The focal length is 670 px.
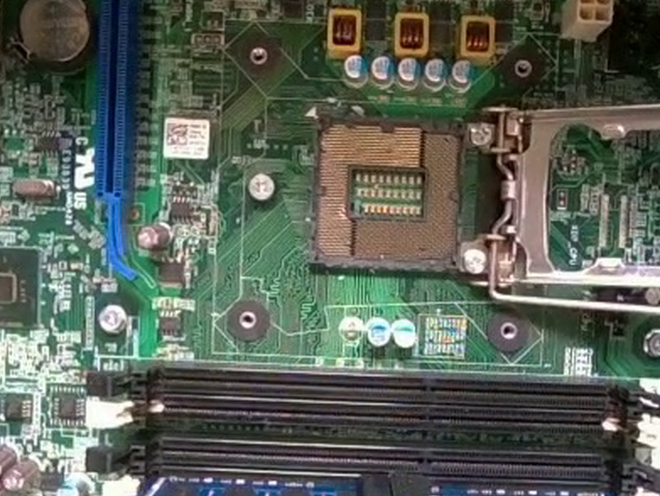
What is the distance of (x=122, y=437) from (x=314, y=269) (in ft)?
0.237

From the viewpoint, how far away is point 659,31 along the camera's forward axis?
193mm

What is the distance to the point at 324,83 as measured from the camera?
0.635 feet

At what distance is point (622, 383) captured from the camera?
18.6 centimetres

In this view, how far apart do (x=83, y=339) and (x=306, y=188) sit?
0.256ft

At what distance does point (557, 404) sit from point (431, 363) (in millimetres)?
37

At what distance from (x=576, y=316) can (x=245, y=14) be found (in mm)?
129

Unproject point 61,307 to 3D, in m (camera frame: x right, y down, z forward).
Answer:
(-0.077, 0.017, 0.191)

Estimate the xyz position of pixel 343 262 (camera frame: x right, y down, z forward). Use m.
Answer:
(0.004, 0.004, 0.191)

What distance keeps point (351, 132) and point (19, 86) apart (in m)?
0.096

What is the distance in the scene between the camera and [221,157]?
0.193 meters

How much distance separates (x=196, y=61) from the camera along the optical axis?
0.637 ft

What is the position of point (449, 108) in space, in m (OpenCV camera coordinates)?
(0.034, -0.039, 0.193)

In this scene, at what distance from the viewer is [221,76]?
19.4cm

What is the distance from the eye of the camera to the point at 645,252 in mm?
192

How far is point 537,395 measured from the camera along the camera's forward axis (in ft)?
0.609

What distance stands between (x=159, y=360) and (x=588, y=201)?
13.2 centimetres

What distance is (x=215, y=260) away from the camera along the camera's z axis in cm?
19.2
